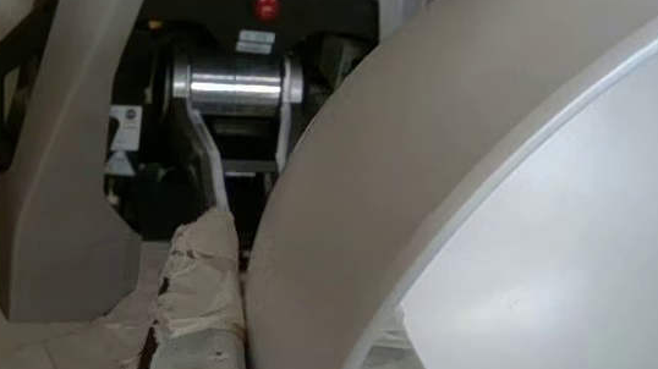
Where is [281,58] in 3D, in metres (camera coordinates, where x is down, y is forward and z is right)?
(-0.149, 0.984, -0.061)

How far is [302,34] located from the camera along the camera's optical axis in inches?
37.05

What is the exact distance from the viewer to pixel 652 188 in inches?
5.81

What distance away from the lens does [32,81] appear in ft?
2.90

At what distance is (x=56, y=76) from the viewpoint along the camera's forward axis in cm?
87.6

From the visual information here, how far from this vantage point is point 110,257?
1027 mm

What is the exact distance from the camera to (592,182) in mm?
150

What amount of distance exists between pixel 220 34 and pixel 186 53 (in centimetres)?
5.5

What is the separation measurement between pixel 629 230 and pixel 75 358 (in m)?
1.41

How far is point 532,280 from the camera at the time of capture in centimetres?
15.3

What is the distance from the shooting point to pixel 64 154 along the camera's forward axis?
0.91 meters

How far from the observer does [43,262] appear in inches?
39.09

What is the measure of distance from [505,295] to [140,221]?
3.060ft

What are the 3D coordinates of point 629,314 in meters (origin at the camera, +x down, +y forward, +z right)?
(0.024, 0.152, 0.053)

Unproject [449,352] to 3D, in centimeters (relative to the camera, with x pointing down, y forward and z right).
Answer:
(3.2, 15.3, 2.2)
